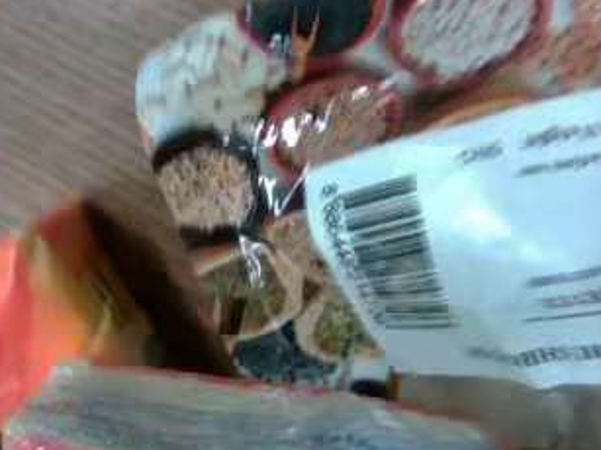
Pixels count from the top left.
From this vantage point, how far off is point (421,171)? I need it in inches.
3.6 in.

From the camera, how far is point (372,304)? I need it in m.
0.099 m.

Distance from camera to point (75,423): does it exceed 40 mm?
Yes.

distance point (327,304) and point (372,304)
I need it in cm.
0.8 cm.

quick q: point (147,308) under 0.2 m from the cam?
Yes.

